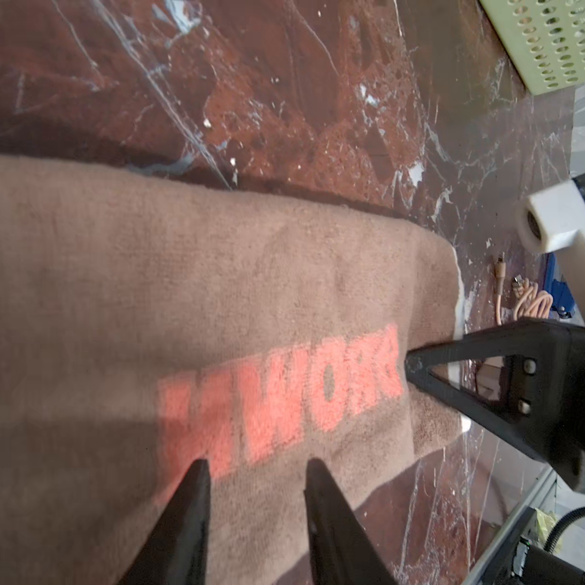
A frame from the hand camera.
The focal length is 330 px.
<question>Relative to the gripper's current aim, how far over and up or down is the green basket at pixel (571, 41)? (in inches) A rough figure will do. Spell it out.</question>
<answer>eleven inches to the right, six inches up</answer>
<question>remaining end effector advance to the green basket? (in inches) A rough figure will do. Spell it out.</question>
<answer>twelve inches</answer>
